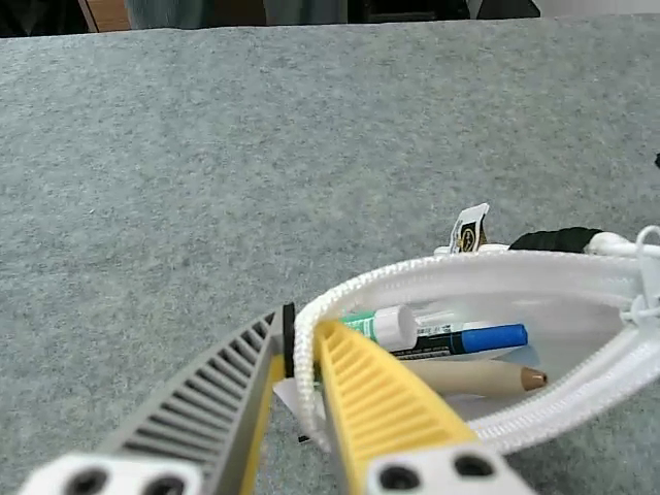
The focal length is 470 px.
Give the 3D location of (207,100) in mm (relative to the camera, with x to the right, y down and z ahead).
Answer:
(-107, -136, 450)

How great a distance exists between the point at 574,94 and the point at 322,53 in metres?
0.258

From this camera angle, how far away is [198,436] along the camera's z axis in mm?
85

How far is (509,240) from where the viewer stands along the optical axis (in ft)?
1.223

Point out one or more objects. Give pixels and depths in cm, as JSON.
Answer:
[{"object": "blue pen", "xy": [473, 337], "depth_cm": 15.4}, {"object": "pouch", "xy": [463, 271], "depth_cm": 14.2}, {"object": "green-and-white marker", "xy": [376, 325], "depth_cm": 14.4}, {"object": "beige pencil", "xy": [485, 380], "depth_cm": 14.9}]

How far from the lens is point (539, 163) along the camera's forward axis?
417 millimetres

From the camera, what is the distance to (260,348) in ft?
0.382

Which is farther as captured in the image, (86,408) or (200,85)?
(200,85)

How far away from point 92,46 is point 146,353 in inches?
13.72

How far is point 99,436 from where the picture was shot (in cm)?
28.6

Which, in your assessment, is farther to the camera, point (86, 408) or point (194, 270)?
point (194, 270)

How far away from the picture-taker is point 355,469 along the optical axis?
0.269 ft

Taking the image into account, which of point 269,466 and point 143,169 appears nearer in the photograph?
point 269,466

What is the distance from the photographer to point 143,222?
0.372m

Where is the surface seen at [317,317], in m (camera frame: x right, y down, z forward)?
(-0.001, 0.021, 0.133)

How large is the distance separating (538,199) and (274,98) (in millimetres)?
257

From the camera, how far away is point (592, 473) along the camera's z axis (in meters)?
0.283

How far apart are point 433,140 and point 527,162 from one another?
0.276 ft
